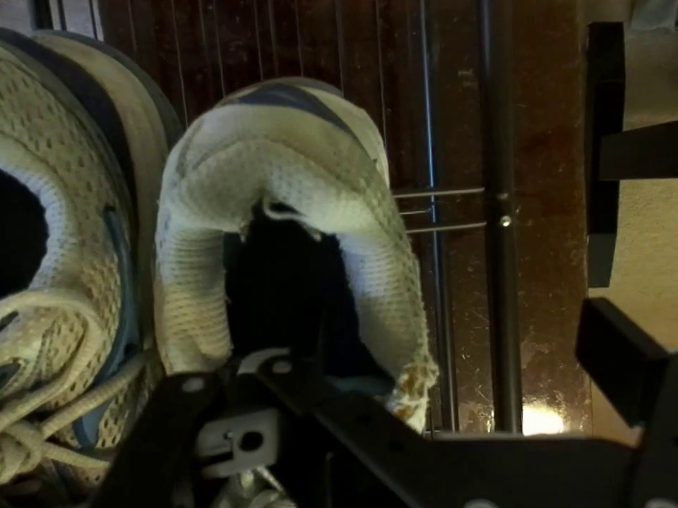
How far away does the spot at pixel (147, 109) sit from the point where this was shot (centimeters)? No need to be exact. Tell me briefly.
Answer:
That's 20 cm.
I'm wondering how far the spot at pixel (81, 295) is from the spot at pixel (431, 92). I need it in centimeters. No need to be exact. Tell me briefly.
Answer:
Looks like 46 cm.
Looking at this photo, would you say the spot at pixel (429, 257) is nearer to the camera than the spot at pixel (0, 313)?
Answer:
Nope
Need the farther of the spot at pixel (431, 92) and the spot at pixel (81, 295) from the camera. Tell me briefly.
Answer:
That's the spot at pixel (431, 92).
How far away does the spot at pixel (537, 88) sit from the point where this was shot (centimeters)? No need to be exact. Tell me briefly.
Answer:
It's roughly 53 cm from the lens.
